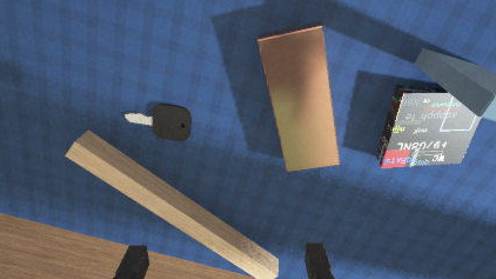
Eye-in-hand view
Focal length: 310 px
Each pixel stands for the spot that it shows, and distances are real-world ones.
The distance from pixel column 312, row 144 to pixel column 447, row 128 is 0.09 m.
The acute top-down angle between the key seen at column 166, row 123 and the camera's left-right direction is 7 degrees.
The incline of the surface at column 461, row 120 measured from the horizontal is 14 degrees.
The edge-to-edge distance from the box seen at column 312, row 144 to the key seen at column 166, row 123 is 0.06 m.
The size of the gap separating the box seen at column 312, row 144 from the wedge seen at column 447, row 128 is 0.03 m.
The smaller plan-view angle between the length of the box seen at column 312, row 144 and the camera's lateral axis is 76 degrees.
